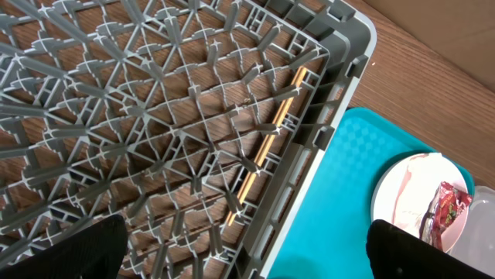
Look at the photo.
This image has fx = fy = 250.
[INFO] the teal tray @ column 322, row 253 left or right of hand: Right
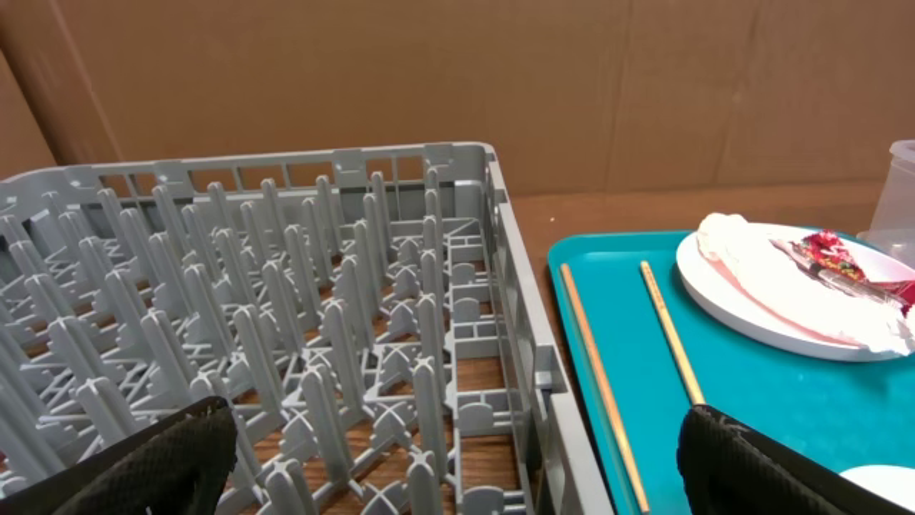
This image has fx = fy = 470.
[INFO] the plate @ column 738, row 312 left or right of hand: Right
